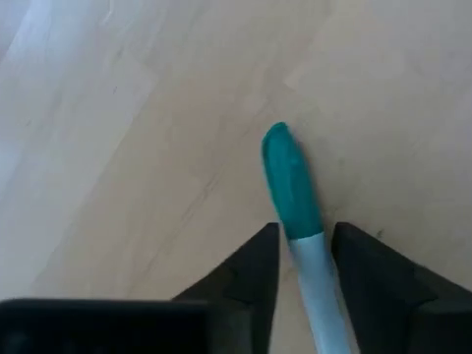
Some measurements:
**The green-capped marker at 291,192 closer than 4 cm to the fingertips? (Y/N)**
Y

